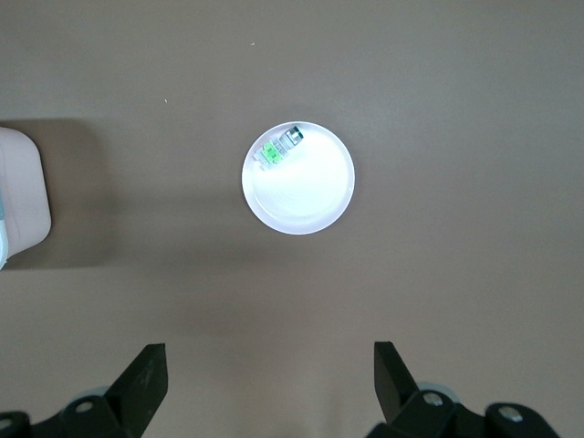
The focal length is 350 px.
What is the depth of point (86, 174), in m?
0.60
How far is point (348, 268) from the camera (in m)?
0.62
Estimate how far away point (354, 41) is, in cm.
55.2
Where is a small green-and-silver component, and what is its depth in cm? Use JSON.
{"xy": [275, 150], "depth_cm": 55.8}
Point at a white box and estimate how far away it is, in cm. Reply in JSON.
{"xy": [25, 219], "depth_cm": 53.8}
